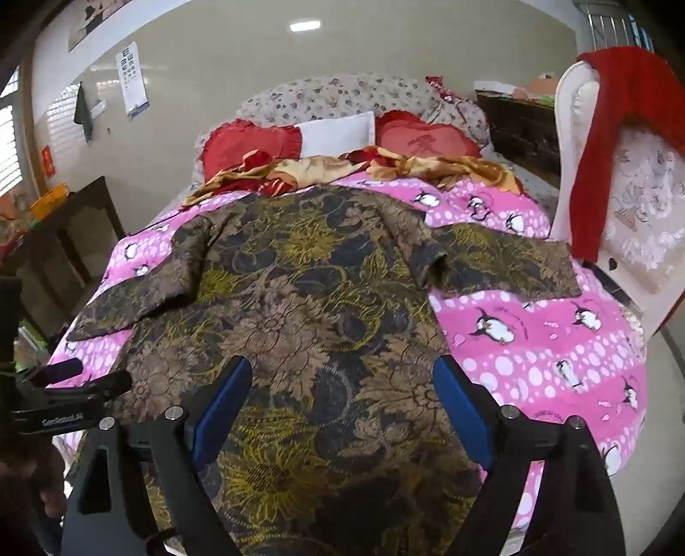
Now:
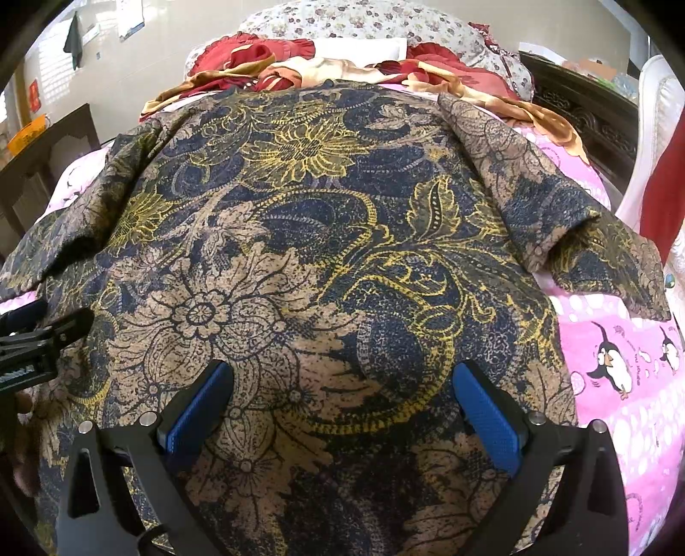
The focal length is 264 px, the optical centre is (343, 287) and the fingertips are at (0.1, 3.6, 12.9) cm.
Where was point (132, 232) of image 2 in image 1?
[215, 292]
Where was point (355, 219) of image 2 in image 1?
[336, 279]
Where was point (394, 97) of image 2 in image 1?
[354, 199]
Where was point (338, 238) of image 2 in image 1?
[329, 288]
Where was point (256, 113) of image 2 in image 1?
[276, 219]
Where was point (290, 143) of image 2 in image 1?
[299, 240]
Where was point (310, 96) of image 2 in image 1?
[306, 204]
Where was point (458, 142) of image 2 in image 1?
[387, 227]
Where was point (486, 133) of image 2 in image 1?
[398, 221]
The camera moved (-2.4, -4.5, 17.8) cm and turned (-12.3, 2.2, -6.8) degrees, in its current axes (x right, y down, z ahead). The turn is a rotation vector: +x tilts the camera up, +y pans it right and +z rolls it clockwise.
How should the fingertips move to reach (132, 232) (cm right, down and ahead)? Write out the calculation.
In image 1: (215, 292)
Lens distortion: too large to triangulate
Estimated depth ≈ 16.2 cm
Right of the camera ≈ -17.4 cm
Down from the camera ≈ -4.5 cm
Offset = (right, down, depth) − fingertips = (-17.4, -4.5, 16.2) − (0.1, 3.6, 12.9) = (-17.5, -8.1, 3.3) cm
Would the fingertips close on that exact spot? no
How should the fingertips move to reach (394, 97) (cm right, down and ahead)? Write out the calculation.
In image 1: (354, 199)
Lens distortion: too large to triangulate
Estimated depth ≈ 20.0 cm
Right of the camera ≈ 4.8 cm
Down from the camera ≈ -18.1 cm
Offset = (right, down, depth) − fingertips = (4.8, -18.1, 20.0) − (0.1, 3.6, 12.9) = (4.7, -21.7, 7.1) cm
Would the fingertips close on that exact spot? no
